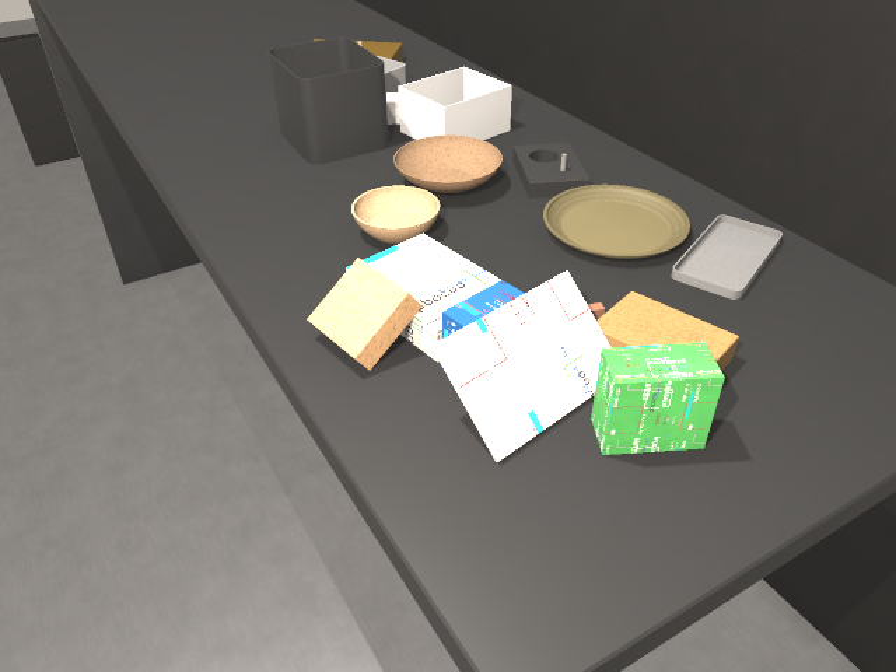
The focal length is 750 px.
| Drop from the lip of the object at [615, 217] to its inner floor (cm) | 1.1 |
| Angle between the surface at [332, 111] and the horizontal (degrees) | 90 |
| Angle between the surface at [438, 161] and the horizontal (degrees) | 32 |
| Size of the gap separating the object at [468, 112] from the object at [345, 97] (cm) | 3.1 |
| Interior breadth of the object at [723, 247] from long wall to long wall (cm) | 6.6 |
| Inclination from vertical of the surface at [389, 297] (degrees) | 57 |
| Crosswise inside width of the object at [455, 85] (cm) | 9.2 |
